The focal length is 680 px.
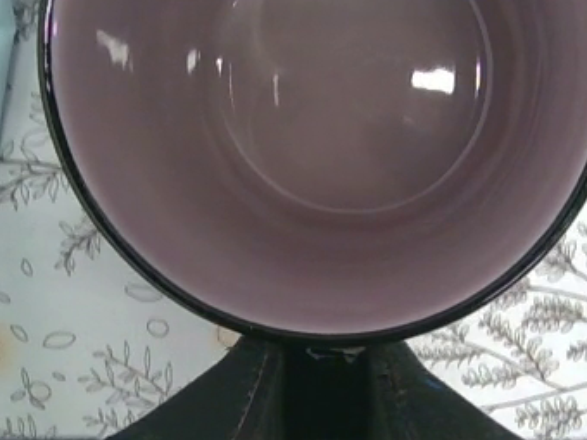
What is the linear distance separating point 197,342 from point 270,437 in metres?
0.125

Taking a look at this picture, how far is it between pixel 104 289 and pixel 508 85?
0.133m

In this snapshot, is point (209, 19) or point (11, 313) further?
point (11, 313)

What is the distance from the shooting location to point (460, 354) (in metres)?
0.195

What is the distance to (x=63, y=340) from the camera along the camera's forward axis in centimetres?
21.2

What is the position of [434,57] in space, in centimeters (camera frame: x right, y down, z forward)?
(3.0, -3.4, 14.2)

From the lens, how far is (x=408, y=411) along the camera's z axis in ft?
0.284

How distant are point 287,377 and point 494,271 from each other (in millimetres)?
39

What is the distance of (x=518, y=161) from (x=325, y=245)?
39 millimetres

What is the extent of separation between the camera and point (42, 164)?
20.3 cm

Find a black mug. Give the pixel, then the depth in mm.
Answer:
[334, 81], 143 mm

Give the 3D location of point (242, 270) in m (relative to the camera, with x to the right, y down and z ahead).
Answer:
(-0.008, 0.009, 0.115)

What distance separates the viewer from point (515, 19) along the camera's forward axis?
0.125m

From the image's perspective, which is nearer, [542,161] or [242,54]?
[542,161]

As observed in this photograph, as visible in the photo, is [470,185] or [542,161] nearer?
[542,161]

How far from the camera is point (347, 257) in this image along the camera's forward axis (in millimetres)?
126

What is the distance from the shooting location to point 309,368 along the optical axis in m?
0.122

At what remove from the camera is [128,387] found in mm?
211
